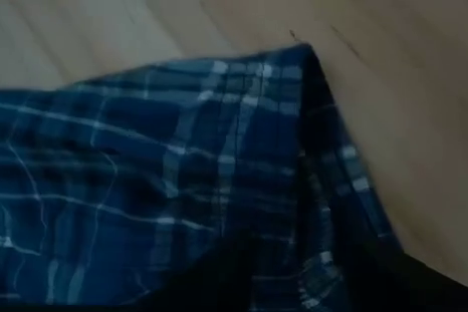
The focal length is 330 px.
How far laterally do the gripper fingers have to travel to be aligned with the plaid cloth located at [111, 170]? A rough figure will do.
left: 8 centimeters
How far in the gripper's pointing direction does the plaid cloth located at [111, 170] lie beyond the fingertips? A rough figure will do.
4 centimeters
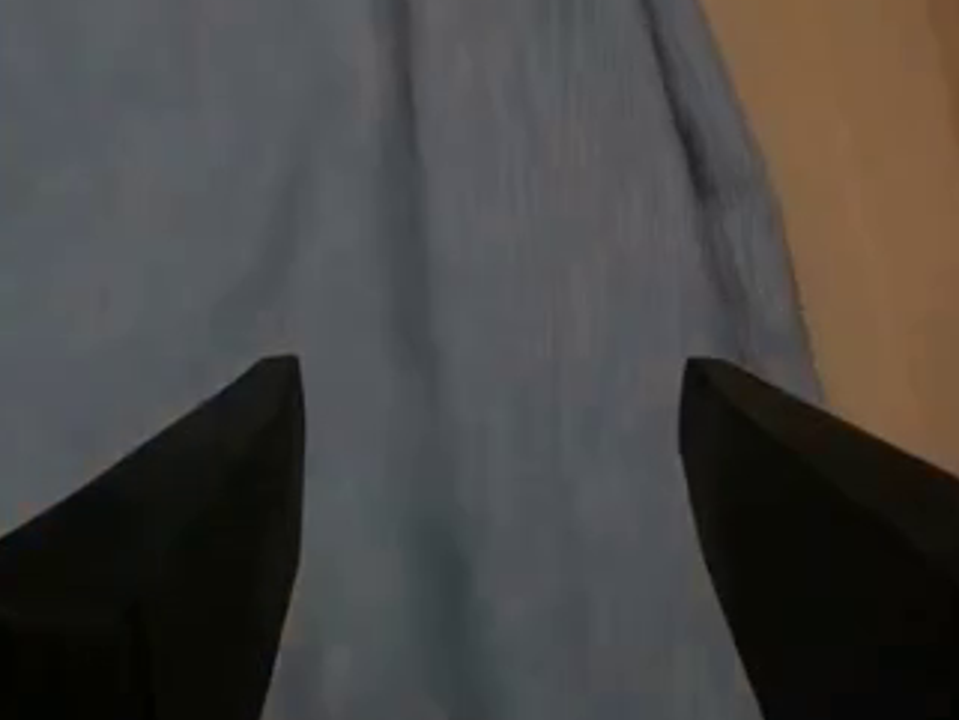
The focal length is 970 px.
How far laterally do the gripper fingers have to travel to be aligned with the grey cloth located at [362, 141]? A rough figure will do.
left: 2 centimeters
How far in the gripper's pointing direction does the grey cloth located at [362, 141] lie beyond the fingertips? A rough figure will do.
13 centimeters
